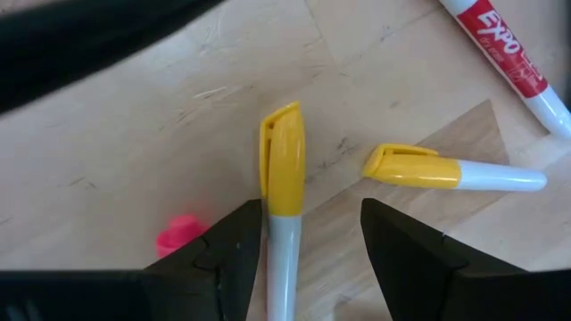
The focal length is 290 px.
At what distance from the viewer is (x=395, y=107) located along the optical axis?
0.111 meters

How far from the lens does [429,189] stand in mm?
122

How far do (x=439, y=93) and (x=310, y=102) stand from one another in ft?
0.174

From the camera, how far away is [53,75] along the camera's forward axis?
0.278ft

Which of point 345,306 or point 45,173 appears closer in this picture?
point 45,173

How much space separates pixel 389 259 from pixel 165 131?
0.080 meters

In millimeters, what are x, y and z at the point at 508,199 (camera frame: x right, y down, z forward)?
(103, 17, 132)

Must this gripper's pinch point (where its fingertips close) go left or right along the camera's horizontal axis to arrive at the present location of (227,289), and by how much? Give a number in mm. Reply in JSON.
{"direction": "left", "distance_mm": 24}

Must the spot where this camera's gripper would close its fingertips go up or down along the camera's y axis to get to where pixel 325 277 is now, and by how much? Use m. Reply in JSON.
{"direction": "down", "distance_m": 0.028}

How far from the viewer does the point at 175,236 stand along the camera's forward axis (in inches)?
3.93

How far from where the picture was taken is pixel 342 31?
101 millimetres

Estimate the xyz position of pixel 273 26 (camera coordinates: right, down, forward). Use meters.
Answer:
(-0.005, -0.045, 0.095)

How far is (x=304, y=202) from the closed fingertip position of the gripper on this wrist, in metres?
0.005

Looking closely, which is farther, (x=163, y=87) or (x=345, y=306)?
(x=345, y=306)

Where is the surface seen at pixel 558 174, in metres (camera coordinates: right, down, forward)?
(0.129, 0.005, 0.136)

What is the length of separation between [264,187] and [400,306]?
5.4 cm

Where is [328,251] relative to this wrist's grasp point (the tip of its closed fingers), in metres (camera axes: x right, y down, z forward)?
(0.007, 0.016, 0.007)

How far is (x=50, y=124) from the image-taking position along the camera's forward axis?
87 mm

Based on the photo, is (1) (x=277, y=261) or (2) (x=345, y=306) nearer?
(1) (x=277, y=261)

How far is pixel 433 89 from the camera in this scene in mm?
113

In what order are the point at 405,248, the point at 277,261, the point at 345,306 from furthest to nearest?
the point at 345,306 → the point at 277,261 → the point at 405,248

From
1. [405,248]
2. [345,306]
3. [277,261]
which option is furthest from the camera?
[345,306]

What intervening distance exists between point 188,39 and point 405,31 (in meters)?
0.077

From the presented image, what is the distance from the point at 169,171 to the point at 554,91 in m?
0.163

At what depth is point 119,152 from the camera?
0.093 m

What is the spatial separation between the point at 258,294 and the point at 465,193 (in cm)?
9.8

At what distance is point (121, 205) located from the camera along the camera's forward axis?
0.314 ft
